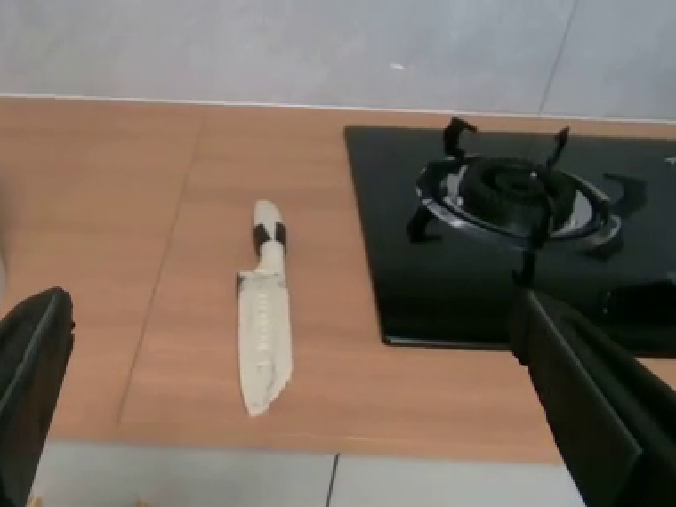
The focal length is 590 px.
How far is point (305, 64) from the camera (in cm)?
82.4
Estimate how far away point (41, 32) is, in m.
0.81
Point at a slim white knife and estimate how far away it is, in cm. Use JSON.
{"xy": [264, 296], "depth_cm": 50.5}
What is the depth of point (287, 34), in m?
0.80
